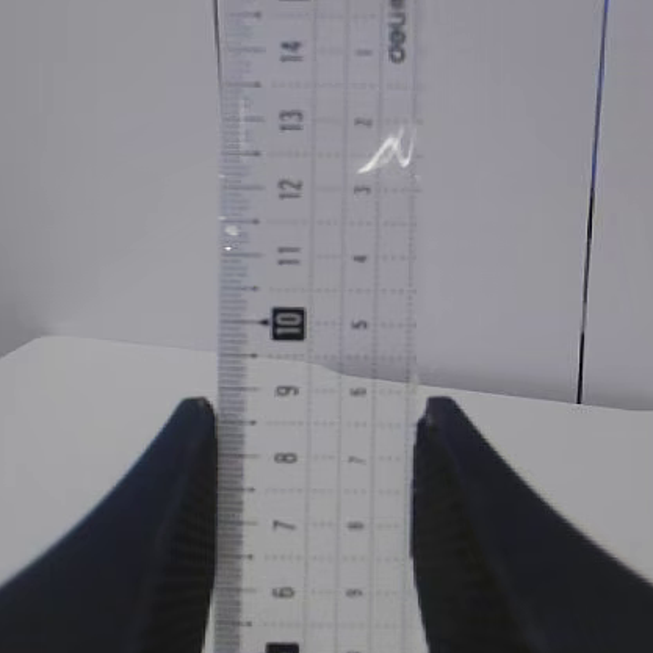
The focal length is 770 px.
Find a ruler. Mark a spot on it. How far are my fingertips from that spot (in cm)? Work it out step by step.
Where the fingertips would meet: at (312, 419), depth ~ 12.1 cm
Ruler: at (318, 38), depth ~ 11.2 cm
Forward = object depth - fingertip depth = 11.2 - 12.1 = -0.9 cm
Right of the fingertips ~ 0.1 cm
Down from the fingertips ~ -5.7 cm
Distance = sqrt(forward**2 + right**2 + down**2) = sqrt((-0.9)**2 + 0.1**2 + (-5.7)**2) = 5.8 cm
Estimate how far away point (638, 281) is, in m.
0.794
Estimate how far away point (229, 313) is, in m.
0.115
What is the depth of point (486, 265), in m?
0.843
